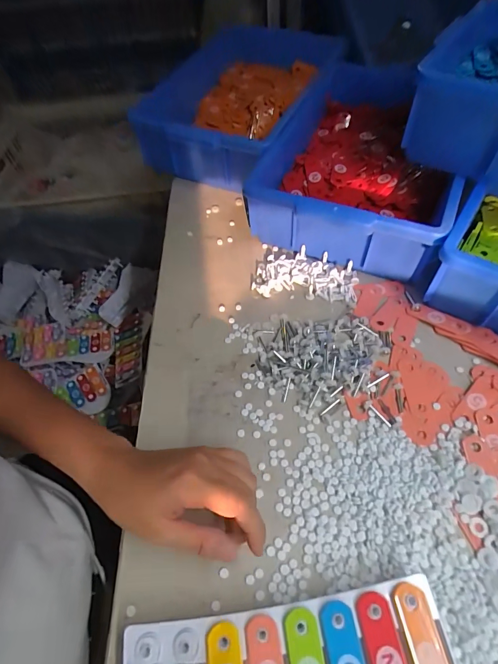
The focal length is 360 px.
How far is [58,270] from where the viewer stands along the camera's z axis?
3.803 feet

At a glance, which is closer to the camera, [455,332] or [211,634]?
[211,634]

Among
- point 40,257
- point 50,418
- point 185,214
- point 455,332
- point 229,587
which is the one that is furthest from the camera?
point 40,257

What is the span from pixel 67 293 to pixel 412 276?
100.8 centimetres

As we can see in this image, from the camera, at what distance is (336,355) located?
1.305ft

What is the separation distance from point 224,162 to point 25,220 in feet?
2.55

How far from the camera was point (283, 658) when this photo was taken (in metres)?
0.25

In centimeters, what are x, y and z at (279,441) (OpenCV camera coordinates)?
(3.1, 11.1, 36.4)

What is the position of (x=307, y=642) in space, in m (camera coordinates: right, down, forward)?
(0.040, 0.216, 0.250)

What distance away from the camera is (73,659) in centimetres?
29.8

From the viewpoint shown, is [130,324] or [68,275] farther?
[68,275]

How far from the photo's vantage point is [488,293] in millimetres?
370

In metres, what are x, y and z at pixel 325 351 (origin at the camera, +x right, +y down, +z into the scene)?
(0.086, 0.022, 0.403)

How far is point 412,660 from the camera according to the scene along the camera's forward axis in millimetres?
245

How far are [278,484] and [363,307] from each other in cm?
23.3

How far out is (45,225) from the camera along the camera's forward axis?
1.02m

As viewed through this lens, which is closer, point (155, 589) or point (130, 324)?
point (155, 589)

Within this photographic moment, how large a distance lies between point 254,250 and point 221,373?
0.20 metres

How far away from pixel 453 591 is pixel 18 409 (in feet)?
1.37

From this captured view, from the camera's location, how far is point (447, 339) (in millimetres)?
415

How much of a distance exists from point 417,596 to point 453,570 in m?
0.06

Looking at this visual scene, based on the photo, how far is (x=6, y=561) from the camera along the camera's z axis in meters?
0.27

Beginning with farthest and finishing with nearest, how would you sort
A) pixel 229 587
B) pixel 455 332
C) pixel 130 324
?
pixel 130 324 → pixel 455 332 → pixel 229 587
